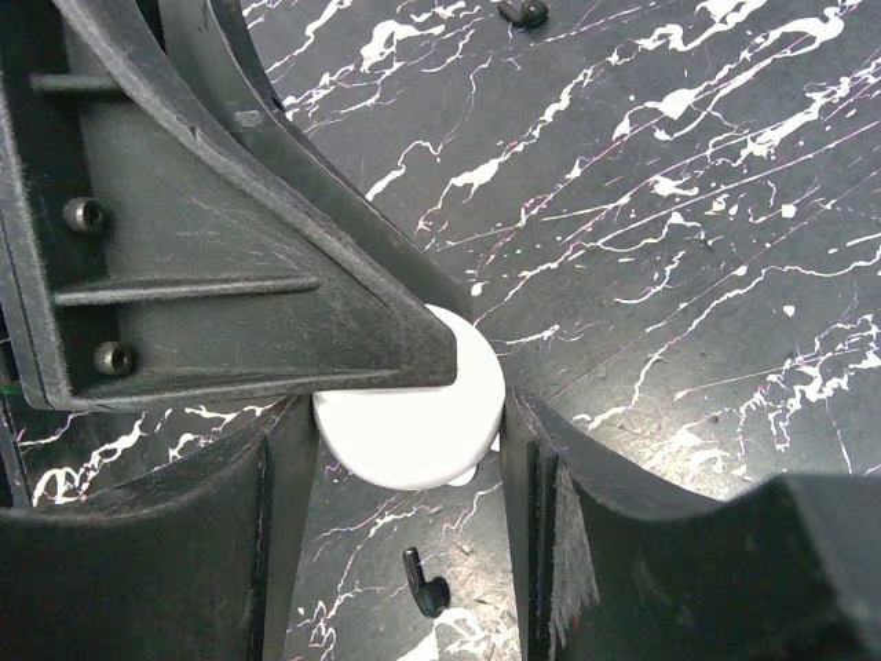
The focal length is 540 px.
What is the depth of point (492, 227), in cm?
29.5
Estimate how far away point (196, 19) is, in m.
0.131
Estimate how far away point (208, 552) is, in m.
0.073
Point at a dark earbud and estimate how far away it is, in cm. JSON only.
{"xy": [432, 595], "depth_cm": 24.6}
